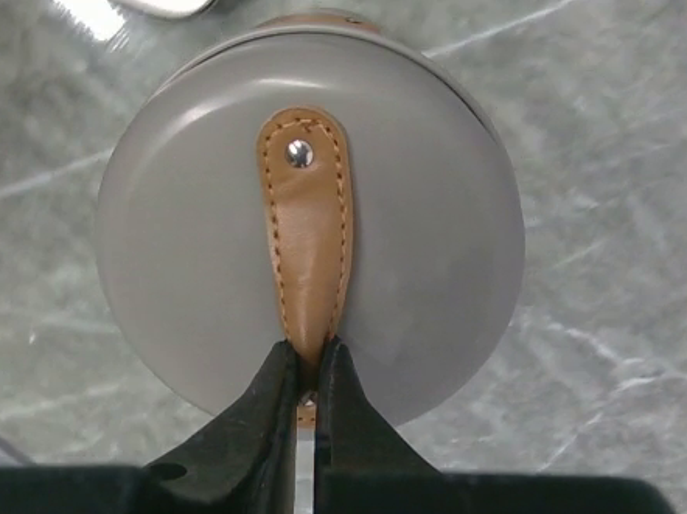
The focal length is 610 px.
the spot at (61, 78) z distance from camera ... 11.1in
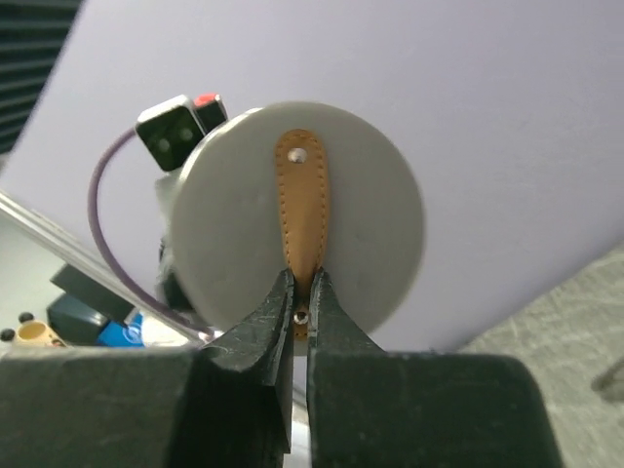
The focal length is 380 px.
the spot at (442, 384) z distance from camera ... 1.3in
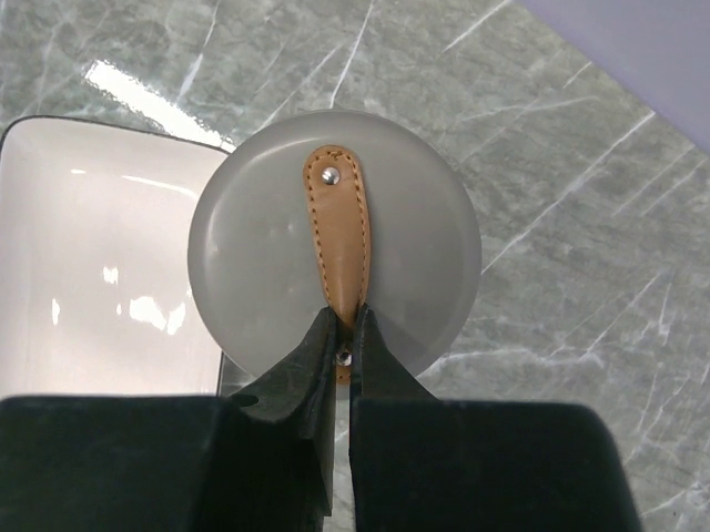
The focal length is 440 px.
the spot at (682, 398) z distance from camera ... 15.3in
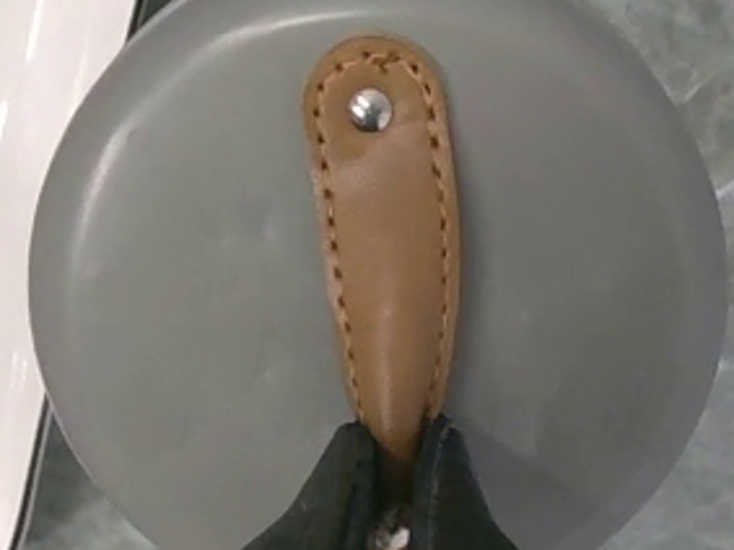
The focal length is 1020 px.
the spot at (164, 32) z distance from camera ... 5.6in
